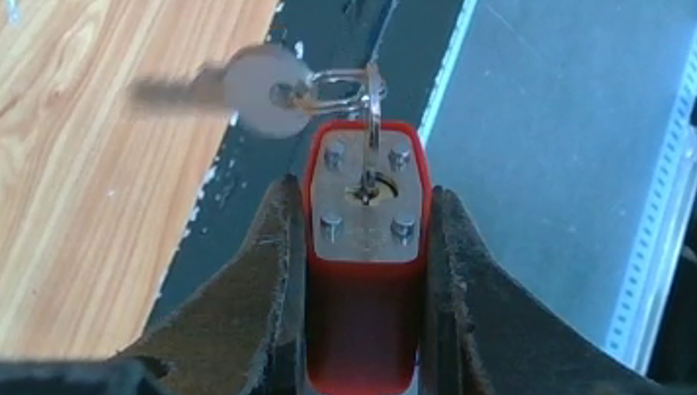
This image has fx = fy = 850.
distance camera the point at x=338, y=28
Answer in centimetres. 37.2 cm
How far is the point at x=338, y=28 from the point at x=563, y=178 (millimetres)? 258 mm
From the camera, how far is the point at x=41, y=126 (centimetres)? 27.6 cm
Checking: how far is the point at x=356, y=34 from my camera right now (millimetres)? 382 mm
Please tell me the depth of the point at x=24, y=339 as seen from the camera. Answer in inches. 11.4 in
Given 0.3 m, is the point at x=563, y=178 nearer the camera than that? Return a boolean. false
